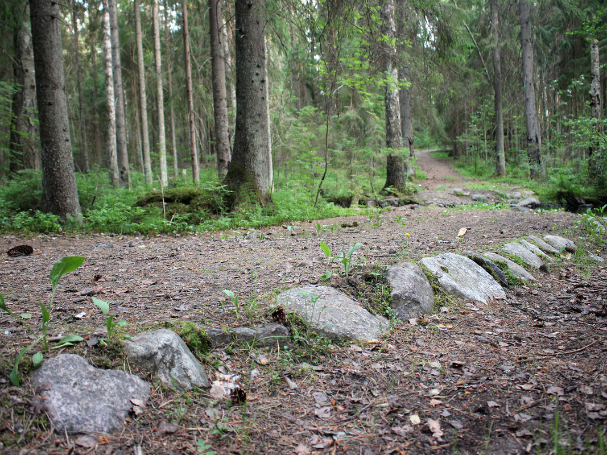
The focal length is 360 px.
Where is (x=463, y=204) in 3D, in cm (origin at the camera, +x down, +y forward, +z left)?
(-75, 1169, -521)

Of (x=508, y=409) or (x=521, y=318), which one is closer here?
(x=508, y=409)

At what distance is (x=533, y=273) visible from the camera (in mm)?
3758

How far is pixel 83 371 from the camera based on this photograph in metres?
1.66

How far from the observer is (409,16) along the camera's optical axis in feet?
25.8

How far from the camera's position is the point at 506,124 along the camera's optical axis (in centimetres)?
2688

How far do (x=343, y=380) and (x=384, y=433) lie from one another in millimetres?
432

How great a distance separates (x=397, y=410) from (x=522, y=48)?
21.4m

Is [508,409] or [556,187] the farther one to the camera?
[556,187]

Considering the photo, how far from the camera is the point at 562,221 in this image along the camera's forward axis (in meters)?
6.16

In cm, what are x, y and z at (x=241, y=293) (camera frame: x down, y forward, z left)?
(52, 283, 49)

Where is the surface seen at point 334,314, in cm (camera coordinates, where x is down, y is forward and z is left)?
(61, 249, -22)

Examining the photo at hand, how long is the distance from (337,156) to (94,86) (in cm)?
2383

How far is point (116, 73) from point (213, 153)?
60.7 ft

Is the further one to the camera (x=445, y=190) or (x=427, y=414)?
(x=445, y=190)

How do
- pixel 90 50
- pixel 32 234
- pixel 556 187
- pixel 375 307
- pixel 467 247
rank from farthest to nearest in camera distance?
pixel 90 50, pixel 556 187, pixel 32 234, pixel 467 247, pixel 375 307

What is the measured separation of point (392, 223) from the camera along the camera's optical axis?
6410mm

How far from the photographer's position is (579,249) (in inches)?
180

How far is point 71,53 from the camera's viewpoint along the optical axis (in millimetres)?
20374

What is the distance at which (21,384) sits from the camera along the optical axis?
1.55 metres

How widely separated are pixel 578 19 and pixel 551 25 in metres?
2.42

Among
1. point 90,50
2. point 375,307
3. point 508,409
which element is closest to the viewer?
point 508,409

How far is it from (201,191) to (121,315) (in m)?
4.89
